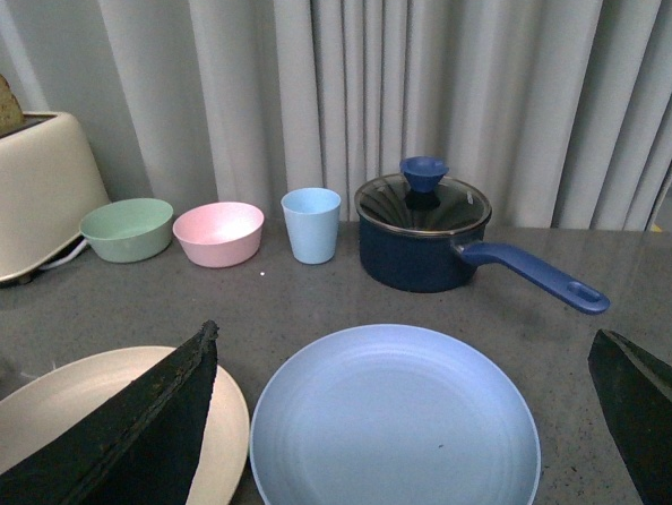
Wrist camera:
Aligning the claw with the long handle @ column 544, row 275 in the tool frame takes 6.2 inches right and 6.4 inches down.
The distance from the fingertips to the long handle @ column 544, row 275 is 13.7 inches.
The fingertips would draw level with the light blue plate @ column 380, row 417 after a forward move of 7.2 inches.
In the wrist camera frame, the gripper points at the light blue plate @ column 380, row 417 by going down.
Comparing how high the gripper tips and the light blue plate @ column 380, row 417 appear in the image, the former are higher.
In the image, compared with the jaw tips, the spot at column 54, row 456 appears lower.
